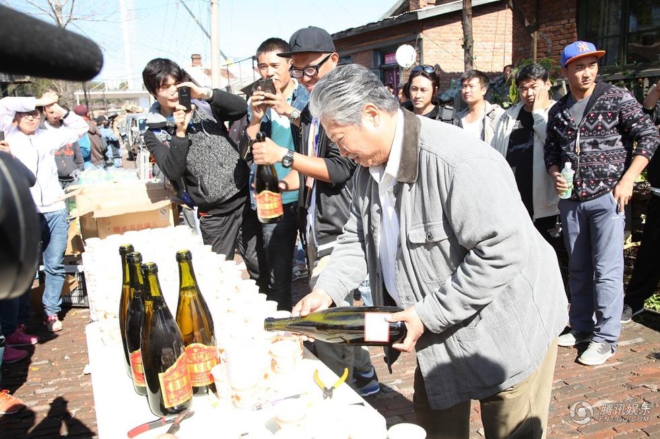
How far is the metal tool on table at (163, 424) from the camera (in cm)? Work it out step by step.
Opposite edges: (127, 434), (194, 413)
Actual span ≈ 24.4 cm
Span in the image = √((194 − 127)² + (434 − 413)²) = 70 px
Focal length ≈ 480 px
Depth = focal length × actual span ÷ span in the image = 480 × 24.4 ÷ 70 = 167.3 cm
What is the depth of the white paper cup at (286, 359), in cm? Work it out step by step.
Opposite edges: (286, 339), (286, 374)
Actual span ≈ 13.6 cm
Span in the image = 374 − 339 = 35 px
Depth = focal length × actual span ÷ span in the image = 480 × 13.6 ÷ 35 = 186.5 cm
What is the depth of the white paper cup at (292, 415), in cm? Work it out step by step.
Opposite edges: (274, 413), (306, 413)
Actual span ≈ 9.9 cm
Span in the image = 306 − 274 = 32 px
Depth = focal length × actual span ÷ span in the image = 480 × 9.9 ÷ 32 = 148.5 cm
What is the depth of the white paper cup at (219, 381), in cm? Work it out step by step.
Opposite edges: (219, 363), (228, 400)
Actual span ≈ 13.9 cm
Span in the image = √((228 − 219)² + (400 − 363)²) = 38 px
Depth = focal length × actual span ÷ span in the image = 480 × 13.9 ÷ 38 = 175.6 cm
